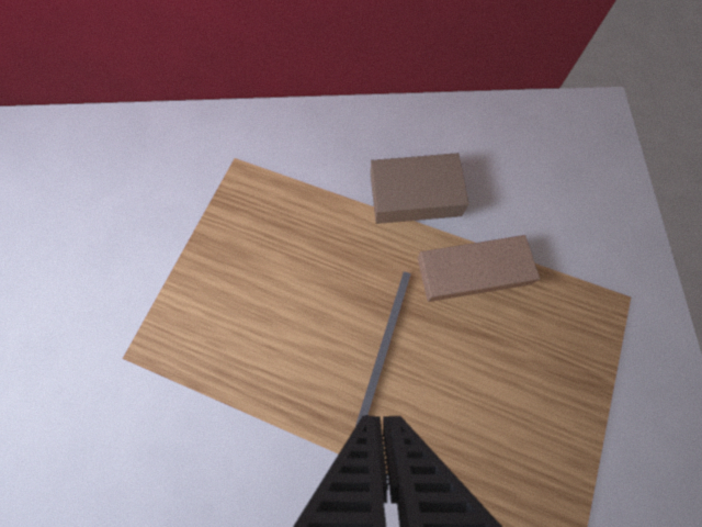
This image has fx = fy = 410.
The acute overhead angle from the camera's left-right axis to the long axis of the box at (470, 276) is 9°.
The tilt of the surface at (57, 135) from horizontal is 0°.
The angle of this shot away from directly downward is 19°.
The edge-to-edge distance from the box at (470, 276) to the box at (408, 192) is 4 centimeters.
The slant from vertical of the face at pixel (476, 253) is 90°.
